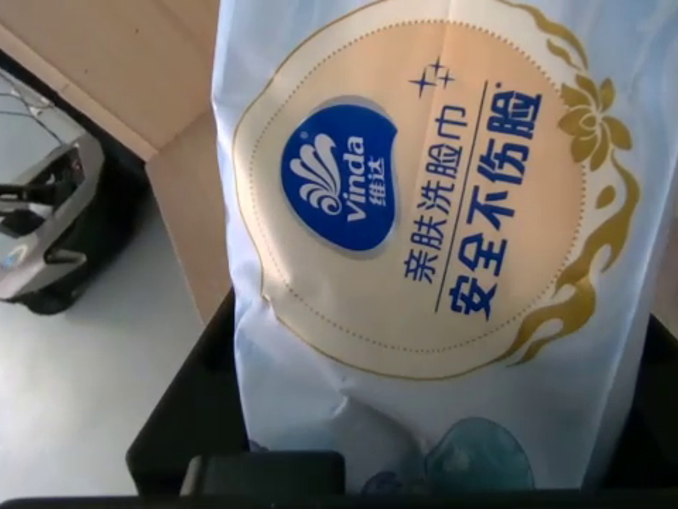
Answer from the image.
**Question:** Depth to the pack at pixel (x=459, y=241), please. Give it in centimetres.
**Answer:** 7 centimetres

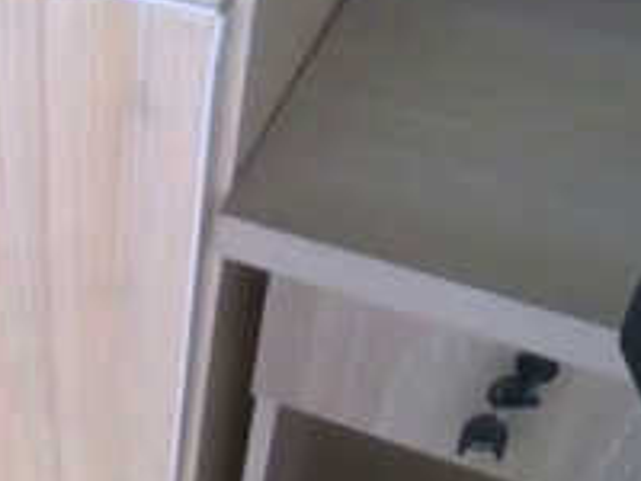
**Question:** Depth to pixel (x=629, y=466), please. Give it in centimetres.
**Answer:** 60 centimetres

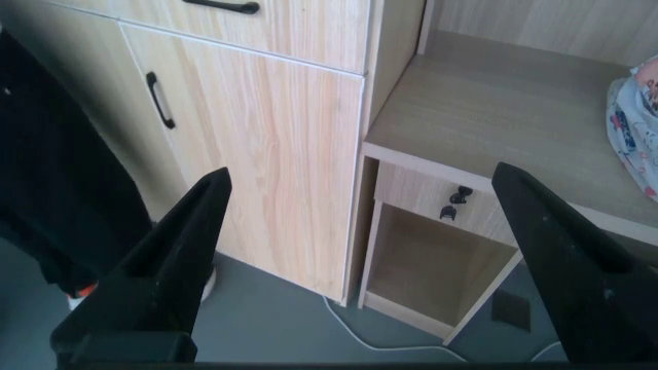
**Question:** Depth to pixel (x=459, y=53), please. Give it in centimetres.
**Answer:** 73 centimetres

